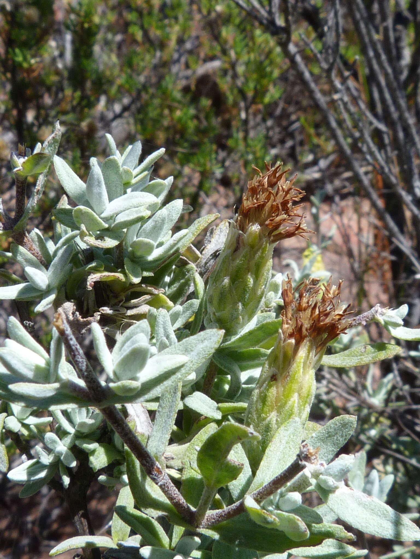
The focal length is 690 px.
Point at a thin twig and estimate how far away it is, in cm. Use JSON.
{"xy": [120, 420], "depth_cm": 10.6}
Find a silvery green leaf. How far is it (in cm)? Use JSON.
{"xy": [42, 177], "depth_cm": 13.2}
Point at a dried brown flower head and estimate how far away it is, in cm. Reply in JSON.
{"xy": [272, 205], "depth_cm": 12.9}
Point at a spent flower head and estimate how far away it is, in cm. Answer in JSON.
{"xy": [294, 360], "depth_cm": 12.2}
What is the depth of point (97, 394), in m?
0.101
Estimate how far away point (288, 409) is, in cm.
12.1
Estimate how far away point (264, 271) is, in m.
0.130
